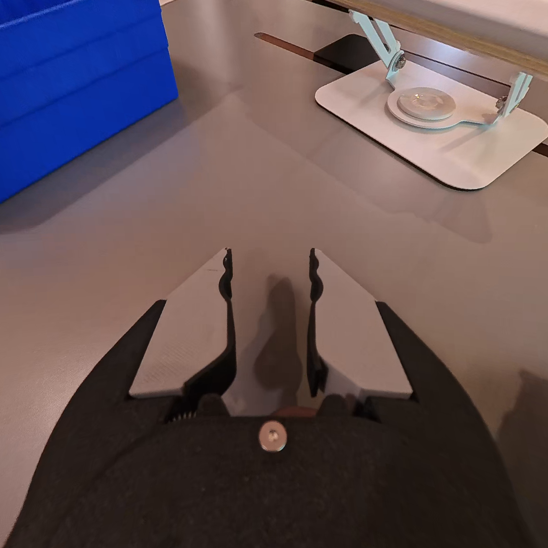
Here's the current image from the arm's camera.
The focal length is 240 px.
Range to the surface at 417,497? Tell me briefly.
Answer:
Approximately 4 cm.
Depth estimate for the blue bin near 74,81, please. Tell me briefly.
Answer:
I'd estimate 21 cm.
Which is nearer to the camera, would you say: the surface at 269,401 or the surface at 151,157? Tell me briefly.
Answer:
The surface at 269,401 is nearer.
Which object has the greater depth, the surface at 399,442 or the surface at 438,303? Tell me briefly.
Answer:
the surface at 438,303
Which is farther from the spot the photo was taken from, the surface at 28,375 or the surface at 240,97? Tell me briefly.
Answer:
The surface at 240,97.
Roughly how far is the blue bin near 74,81 from the surface at 269,401 in the actual scene? Tell me briefly.
Answer:
I get 32 cm.
how far is it the surface at 151,157 to the surface at 399,442
Tell me briefly.
Answer:
Somewhere around 31 cm.
